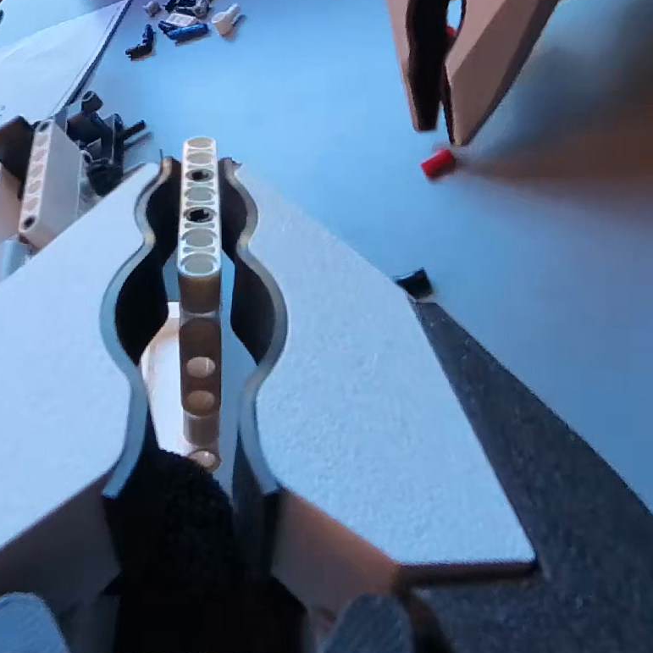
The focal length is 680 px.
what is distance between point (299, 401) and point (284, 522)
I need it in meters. 0.015 m
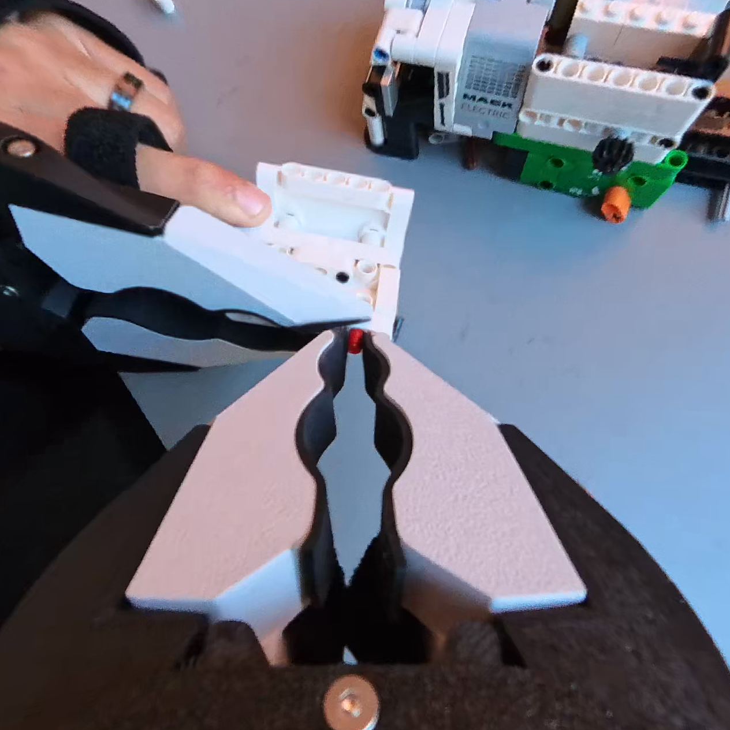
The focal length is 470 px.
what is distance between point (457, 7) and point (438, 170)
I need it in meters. 0.067 m
